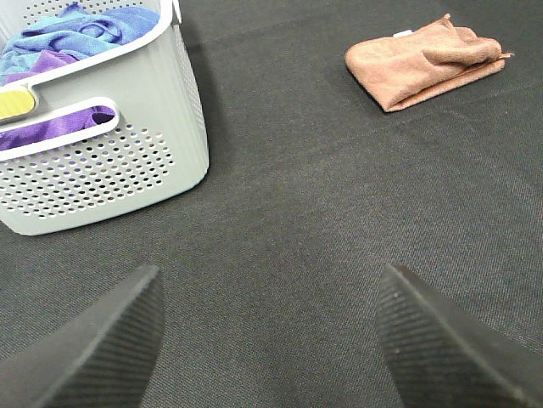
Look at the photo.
Of the point at x=187, y=137 and the point at x=312, y=54, which one is farther from the camera? Answer in a sentence.
My answer is the point at x=312, y=54.
In three-dimensional space, how far apart are the point at x=445, y=267 and the point at x=406, y=246? Roughly is fine. Tell me briefly.
Around 4 cm, point to point.
Nearer to camera: the point at x=406, y=246, or the point at x=529, y=123? Answer in a sentence.
It looks like the point at x=406, y=246 is nearer.
Camera distance of the point at x=98, y=205? Roughly is fine. Answer in a sentence.
It's roughly 44 cm from the lens.
Please report the distance between the lens and the point at x=82, y=359. Roughly is fine. Tell me briefly.
Close to 7 cm.
Estimate depth: the point at x=445, y=267. Roughly is fine. Tell me briefly.
About 38 cm from the camera.
